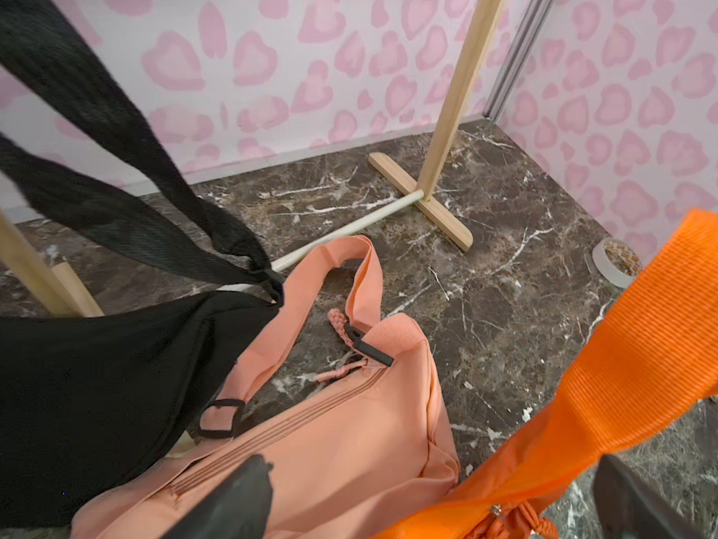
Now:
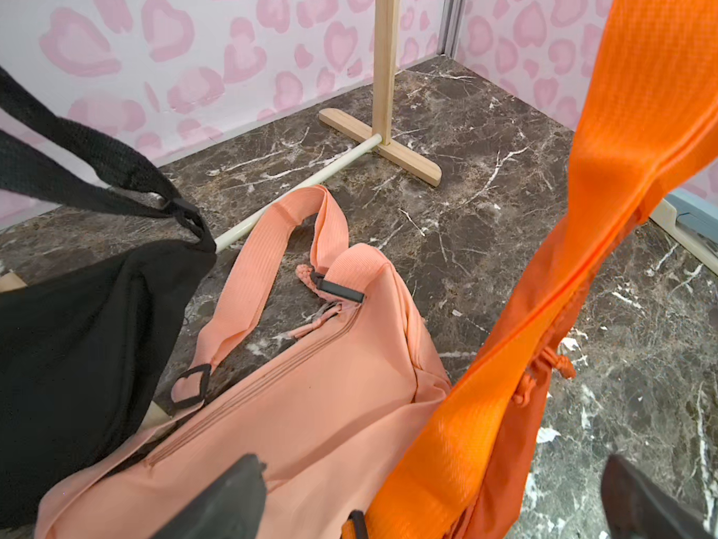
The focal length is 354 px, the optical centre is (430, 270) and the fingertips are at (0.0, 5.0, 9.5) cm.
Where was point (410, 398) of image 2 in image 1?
[419, 471]
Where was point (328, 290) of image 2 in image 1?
[363, 351]
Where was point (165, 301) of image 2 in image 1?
[227, 346]
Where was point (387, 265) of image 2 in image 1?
[423, 340]
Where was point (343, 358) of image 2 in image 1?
[362, 414]
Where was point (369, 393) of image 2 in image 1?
[381, 456]
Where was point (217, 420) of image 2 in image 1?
[241, 459]
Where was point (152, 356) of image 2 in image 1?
[201, 392]
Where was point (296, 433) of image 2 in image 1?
[309, 483]
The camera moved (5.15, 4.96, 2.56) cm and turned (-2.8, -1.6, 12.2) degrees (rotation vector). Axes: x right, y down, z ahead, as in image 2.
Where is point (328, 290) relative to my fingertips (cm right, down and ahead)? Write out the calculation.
Match in image 1: (363, 351)
Lens distortion: small
Corrected for the turn = (363, 351) rotated by (2.8, 1.6, -12.2) degrees = (390, 344)
Shift in x = 390 - 328 = 62 px
Pixels from centre = 390 - 430 = -40 px
Depth = (focal length * move right - pixels from centre * move ahead) / shift = (354 * 5.15 - (-40) * 2.56) / 62 = (1823.1 - (-102.4)) / 62 = 1925.5 / 62 = 31.1 cm
Right of the camera ~ -8.9 cm
Down from the camera ~ 1.6 cm
From the fingertips = (right, down, depth) - fingertips = (-8.9, 1.6, 31.1) - (0.0, 5.0, 9.5) = (-8.9, -3.4, 21.6) cm
Between the fingers? no
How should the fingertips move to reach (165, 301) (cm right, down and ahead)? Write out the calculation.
Match in image 1: (227, 346)
Lens distortion: small
Corrected for the turn = (227, 346) rotated by (2.8, 1.6, -12.2) degrees = (260, 366)
Shift in x = 260 - 165 = 95 px
Pixels from centre = 260 - 430 = -170 px
Depth = (focal length * move right - pixels from centre * move ahead) / shift = (354 * 5.15 - (-170) * 2.56) / 95 = (1823.1 - (-435.2)) / 95 = 2258.3 / 95 = 23.8 cm
Right of the camera ~ -17.8 cm
Down from the camera ~ 1.9 cm
From the fingertips = (right, down, depth) - fingertips = (-17.8, 1.9, 23.8) - (0.0, 5.0, 9.5) = (-17.8, -3.1, 14.3) cm
Between the fingers? no
